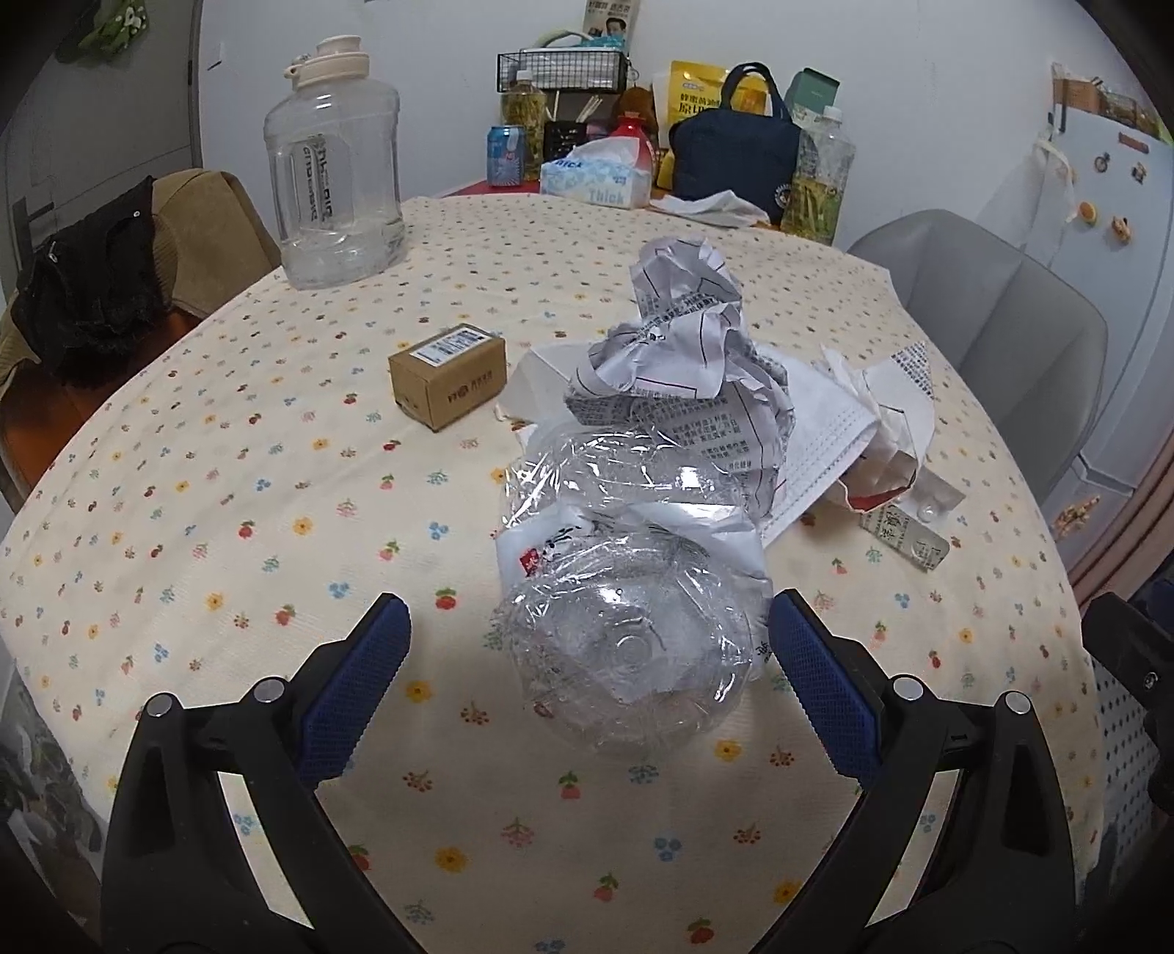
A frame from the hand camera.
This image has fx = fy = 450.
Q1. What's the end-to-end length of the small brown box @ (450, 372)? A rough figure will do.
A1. The estimated length of the small brown box @ (450, 372) is 5 centimeters.

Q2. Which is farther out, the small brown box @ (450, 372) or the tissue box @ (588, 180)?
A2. Of the small brown box @ (450, 372) and the tissue box @ (588, 180), the more distant from the viewpoint is the tissue box.

